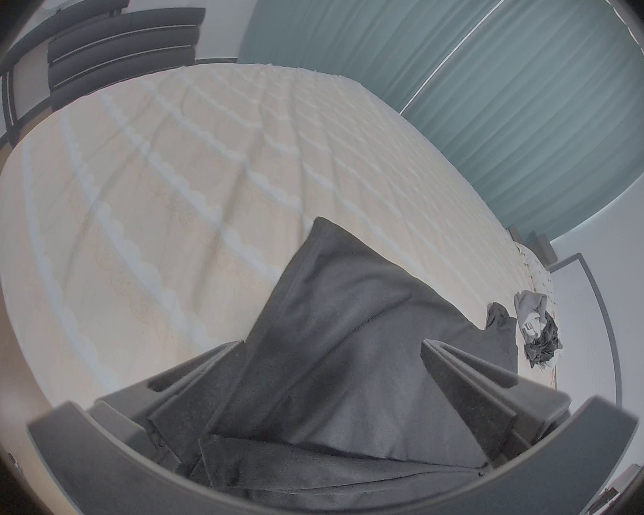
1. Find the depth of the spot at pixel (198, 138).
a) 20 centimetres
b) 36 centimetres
a
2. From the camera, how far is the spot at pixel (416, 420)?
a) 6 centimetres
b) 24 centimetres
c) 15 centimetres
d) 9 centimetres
c
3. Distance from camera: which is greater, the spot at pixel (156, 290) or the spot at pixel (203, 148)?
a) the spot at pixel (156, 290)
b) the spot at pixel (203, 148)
b
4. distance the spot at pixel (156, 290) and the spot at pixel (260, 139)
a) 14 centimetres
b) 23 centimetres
b
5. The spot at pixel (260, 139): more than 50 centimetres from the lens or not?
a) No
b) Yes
a
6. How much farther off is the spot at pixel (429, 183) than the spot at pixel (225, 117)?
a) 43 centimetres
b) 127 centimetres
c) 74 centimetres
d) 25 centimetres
d
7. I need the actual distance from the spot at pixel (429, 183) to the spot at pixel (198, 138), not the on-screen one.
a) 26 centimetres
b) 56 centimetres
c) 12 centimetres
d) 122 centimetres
b
